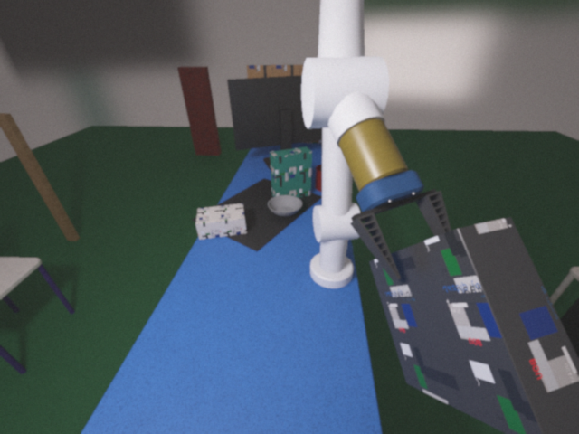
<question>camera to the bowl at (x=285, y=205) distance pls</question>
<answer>Around 109.7 cm</answer>
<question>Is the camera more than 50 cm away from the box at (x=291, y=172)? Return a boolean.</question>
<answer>True</answer>
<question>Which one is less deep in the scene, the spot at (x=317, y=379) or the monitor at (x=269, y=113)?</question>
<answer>The spot at (x=317, y=379)</answer>
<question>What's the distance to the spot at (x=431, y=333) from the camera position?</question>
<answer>Around 30.2 cm</answer>
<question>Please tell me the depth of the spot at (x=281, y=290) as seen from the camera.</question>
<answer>Around 74.1 cm</answer>
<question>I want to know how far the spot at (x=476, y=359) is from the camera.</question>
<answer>Around 24.5 cm</answer>
